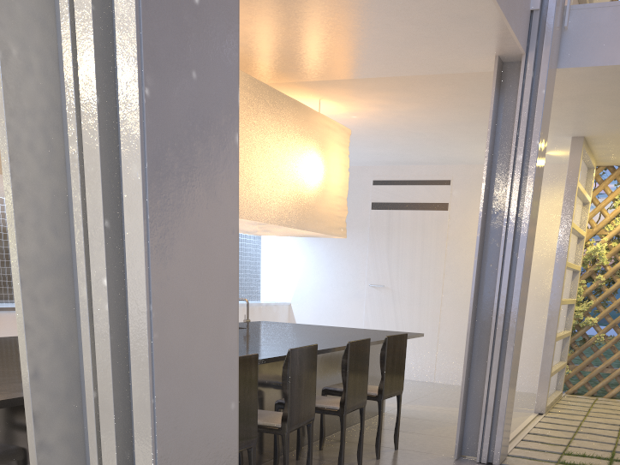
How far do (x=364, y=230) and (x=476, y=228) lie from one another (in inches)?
27.2

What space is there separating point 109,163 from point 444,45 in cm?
183

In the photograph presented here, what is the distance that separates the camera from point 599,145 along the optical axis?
361cm

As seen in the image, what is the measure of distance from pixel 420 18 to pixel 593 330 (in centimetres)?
1062

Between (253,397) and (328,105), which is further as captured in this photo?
(328,105)

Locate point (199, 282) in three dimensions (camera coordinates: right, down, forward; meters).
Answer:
(-0.11, 0.05, 0.71)

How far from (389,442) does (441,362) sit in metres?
1.82

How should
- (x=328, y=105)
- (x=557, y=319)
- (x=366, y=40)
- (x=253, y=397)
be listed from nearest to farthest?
(x=253, y=397) < (x=366, y=40) < (x=328, y=105) < (x=557, y=319)

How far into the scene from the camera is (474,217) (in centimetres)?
434

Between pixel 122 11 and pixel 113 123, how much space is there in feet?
0.26

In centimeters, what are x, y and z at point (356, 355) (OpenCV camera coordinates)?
(13, 34, 209)

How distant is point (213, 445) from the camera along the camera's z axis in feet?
2.37

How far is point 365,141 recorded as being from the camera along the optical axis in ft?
12.8

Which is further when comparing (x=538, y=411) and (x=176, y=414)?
(x=538, y=411)

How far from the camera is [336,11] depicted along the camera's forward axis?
2.15 meters

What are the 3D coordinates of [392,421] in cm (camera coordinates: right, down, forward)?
(36, 77, 301)

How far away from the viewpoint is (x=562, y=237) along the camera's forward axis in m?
3.44

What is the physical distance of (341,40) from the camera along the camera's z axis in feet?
7.81

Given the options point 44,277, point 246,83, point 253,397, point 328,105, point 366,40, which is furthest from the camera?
point 328,105

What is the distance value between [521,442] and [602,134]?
56.4 inches

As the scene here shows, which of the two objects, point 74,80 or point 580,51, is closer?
point 74,80

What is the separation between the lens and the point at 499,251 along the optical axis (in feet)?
7.94

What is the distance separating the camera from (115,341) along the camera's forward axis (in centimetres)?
66
